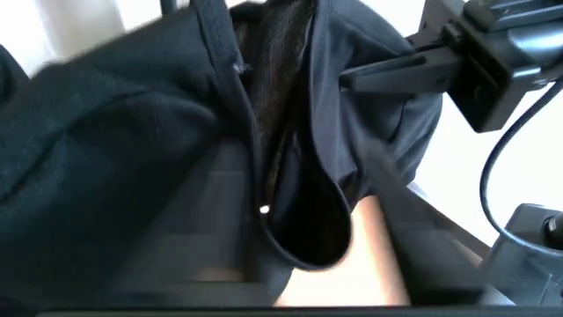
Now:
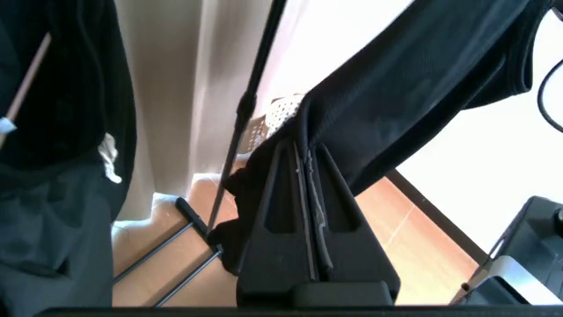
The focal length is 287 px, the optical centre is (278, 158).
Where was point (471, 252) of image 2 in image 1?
hidden
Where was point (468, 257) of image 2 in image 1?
hidden
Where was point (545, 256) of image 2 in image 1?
[534, 278]
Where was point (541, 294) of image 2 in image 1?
out of view
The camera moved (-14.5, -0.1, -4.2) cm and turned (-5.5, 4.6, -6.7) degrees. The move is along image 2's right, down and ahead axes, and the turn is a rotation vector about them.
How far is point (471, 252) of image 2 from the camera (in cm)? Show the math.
In image 1: hidden, so can't triangulate
Depth: about 152.3 cm
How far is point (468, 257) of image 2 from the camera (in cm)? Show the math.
In image 1: hidden, so can't triangulate
Depth: about 153.1 cm
